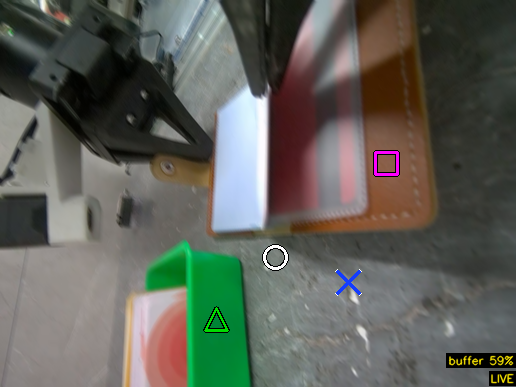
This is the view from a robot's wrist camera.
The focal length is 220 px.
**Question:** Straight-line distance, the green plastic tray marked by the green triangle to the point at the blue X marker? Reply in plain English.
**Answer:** About 0.076 m, straight-line.

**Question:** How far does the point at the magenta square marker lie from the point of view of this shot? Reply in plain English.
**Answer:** Close to 0.070 m.

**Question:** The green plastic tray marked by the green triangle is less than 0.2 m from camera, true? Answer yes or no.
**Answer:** Yes.

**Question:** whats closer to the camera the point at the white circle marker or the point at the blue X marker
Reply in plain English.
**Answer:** The point at the blue X marker is nearer.

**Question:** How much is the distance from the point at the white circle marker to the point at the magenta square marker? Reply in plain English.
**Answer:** Somewhere around 0.078 m.

